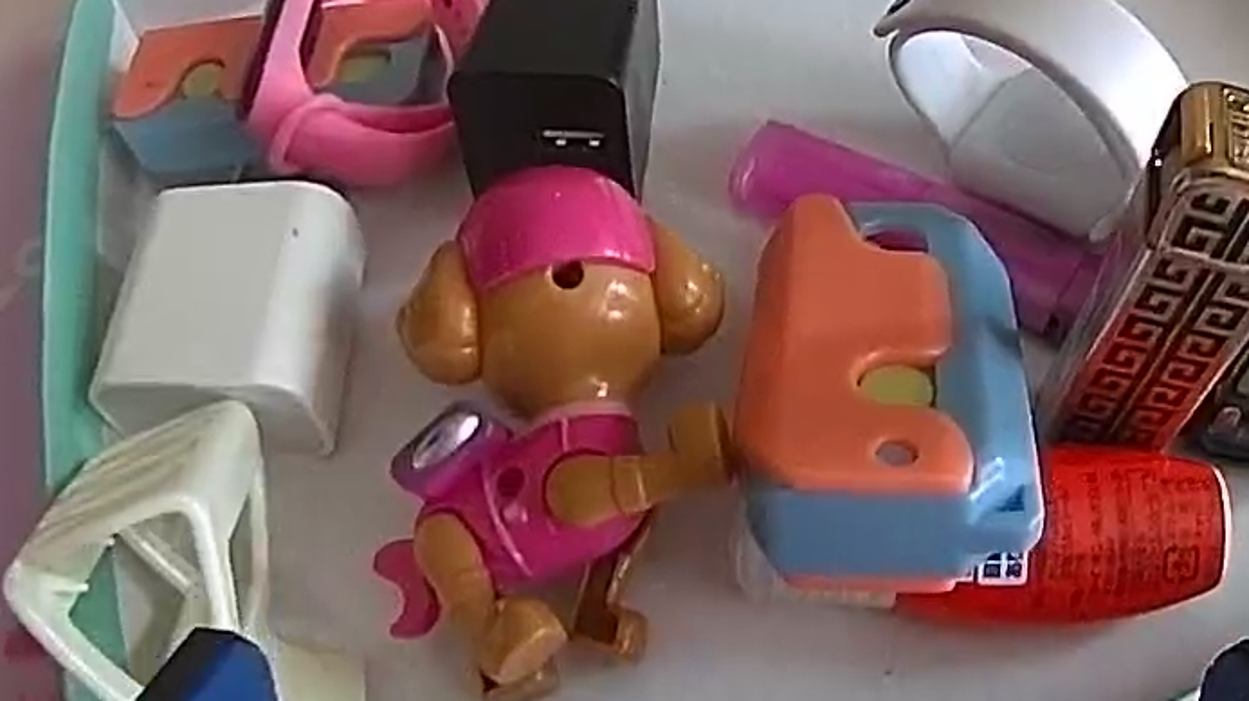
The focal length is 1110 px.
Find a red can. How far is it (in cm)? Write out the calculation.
Location: (1121, 541)
Edges: (1063, 447), (1063, 626)
Apparent span = 626 - 447 = 179 px
Physical span: about 2.7 cm
Distance from the camera = focal length * physical span / apparent span = 1110 * 2.7 / 179 = 16.7 cm
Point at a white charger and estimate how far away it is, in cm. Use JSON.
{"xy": [237, 316], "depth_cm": 16.9}
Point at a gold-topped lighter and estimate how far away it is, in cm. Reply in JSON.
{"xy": [1204, 271], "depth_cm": 13.0}
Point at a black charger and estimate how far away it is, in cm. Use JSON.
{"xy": [563, 60], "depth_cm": 17.9}
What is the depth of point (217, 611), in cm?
12.6
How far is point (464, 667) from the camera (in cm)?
16.3
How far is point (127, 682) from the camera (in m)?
0.12
